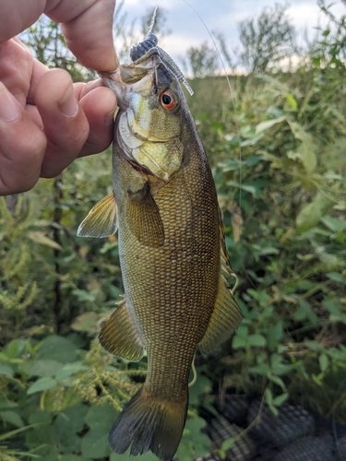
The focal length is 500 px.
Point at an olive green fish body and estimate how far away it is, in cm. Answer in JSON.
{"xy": [161, 254], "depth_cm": 26.2}
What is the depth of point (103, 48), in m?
0.253
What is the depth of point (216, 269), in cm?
26.9
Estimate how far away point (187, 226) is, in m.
0.259
